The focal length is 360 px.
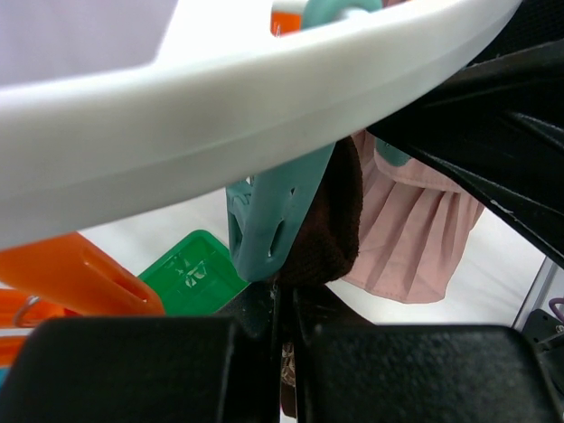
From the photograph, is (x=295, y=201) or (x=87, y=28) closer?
(x=295, y=201)

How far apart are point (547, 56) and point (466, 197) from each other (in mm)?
219

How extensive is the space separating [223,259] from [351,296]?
18.6cm

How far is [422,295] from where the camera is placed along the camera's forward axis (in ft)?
0.987

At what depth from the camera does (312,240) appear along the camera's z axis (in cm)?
10.0

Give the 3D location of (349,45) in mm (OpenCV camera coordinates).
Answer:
(9, -22, 47)

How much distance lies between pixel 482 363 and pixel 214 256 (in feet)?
1.539

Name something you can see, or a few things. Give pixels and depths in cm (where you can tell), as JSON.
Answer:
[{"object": "hanger", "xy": [221, 110]}, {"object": "argyle sock", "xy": [330, 219], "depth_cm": 10.3}]

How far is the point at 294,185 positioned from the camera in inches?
3.00

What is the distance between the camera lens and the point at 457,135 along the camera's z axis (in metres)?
0.085

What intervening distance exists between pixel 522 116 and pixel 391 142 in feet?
0.106

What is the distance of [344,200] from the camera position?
103mm

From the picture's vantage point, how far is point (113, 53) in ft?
1.973

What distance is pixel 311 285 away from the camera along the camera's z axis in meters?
0.104

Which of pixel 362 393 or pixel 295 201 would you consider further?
pixel 295 201

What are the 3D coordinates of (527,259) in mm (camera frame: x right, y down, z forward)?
(386, 76, 542)

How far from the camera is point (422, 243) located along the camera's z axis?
282 mm

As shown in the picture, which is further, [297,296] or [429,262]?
[429,262]
